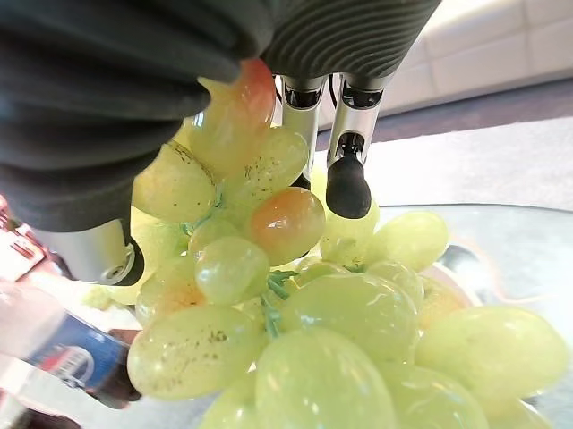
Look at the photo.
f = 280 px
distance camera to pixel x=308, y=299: 8 cm.
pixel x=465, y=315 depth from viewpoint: 8 cm.
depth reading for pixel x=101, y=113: 5 cm.
